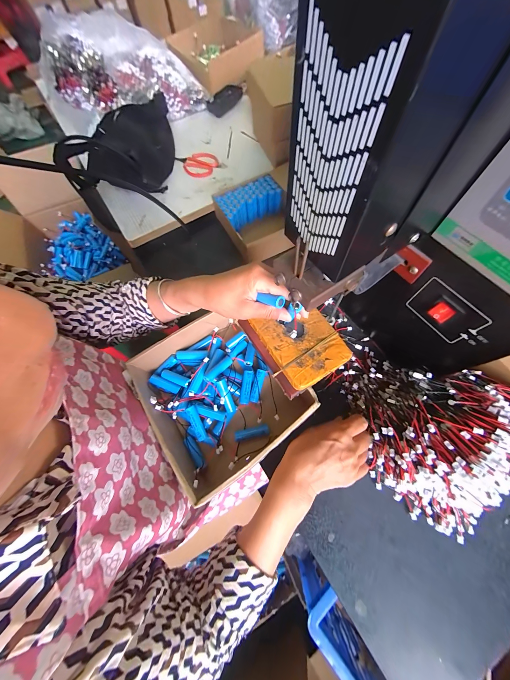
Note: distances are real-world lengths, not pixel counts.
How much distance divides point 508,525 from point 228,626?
0.342 m

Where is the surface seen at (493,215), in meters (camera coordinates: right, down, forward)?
(0.174, -0.091, 0.166)

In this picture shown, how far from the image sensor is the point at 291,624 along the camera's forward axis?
861 millimetres

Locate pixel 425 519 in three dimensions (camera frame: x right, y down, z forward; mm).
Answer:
(210, 220, 279)

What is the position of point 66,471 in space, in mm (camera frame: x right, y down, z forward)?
(-130, 91, 156)

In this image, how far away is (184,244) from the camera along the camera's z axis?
0.481 m

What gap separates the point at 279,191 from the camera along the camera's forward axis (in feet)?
1.494

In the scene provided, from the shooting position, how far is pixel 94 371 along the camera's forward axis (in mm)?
248

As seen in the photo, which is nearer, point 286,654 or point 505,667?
point 505,667

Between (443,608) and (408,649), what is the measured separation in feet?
0.189

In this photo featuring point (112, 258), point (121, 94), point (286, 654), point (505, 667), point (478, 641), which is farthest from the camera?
point (286, 654)

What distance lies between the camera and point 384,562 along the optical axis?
268 mm

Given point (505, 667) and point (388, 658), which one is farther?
point (505, 667)

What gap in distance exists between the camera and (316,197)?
0.142m

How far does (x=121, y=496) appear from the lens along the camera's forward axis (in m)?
0.200

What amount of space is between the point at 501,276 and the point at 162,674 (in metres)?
0.405

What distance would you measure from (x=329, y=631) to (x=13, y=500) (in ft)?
2.405

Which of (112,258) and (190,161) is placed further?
(112,258)

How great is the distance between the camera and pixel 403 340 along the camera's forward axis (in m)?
0.356

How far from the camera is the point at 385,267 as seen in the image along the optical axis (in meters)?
0.250

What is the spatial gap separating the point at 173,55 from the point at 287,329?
76.4cm

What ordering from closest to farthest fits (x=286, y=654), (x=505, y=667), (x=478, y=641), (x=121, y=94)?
(x=478, y=641)
(x=505, y=667)
(x=121, y=94)
(x=286, y=654)

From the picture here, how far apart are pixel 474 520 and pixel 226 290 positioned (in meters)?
0.395
